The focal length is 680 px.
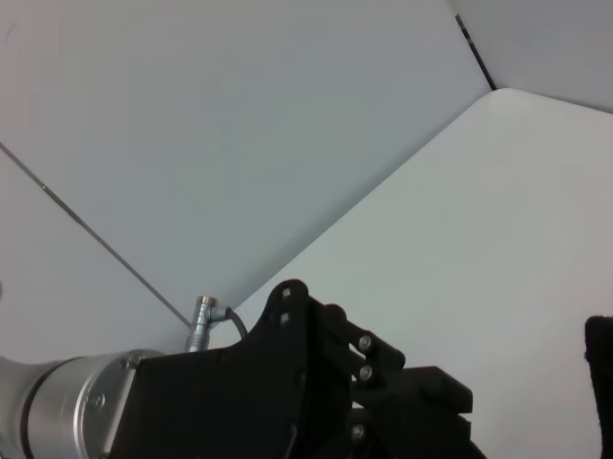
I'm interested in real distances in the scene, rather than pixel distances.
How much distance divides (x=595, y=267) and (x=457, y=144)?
233 millimetres

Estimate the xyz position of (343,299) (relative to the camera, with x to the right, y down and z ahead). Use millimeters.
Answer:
(32, 61, 591)

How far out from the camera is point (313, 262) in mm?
655

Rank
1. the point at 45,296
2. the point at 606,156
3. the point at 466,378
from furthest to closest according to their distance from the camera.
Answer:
the point at 45,296 > the point at 606,156 > the point at 466,378

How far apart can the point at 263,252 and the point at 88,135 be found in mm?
210

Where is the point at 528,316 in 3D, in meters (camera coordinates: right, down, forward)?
(0.151, 0.059, 0.469)

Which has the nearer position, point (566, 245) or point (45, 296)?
point (566, 245)

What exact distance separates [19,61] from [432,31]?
39.1 cm

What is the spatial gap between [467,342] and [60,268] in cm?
37.6

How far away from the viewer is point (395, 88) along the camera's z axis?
2.296ft

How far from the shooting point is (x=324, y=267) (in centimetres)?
64.0

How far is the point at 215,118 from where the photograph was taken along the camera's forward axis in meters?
0.639

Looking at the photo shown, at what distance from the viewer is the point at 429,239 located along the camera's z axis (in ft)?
1.922

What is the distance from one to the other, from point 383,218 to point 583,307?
0.759 ft

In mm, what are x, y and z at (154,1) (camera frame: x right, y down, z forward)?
(-130, -195, 584)

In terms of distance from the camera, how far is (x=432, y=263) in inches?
22.13

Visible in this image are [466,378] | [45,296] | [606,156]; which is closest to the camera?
[466,378]

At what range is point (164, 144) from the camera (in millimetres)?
630

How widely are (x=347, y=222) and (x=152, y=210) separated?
7.40 inches

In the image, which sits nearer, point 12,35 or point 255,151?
point 12,35

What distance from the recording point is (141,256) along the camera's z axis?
2.167 ft

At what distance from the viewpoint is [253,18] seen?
0.621 meters

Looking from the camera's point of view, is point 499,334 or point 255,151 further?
point 255,151
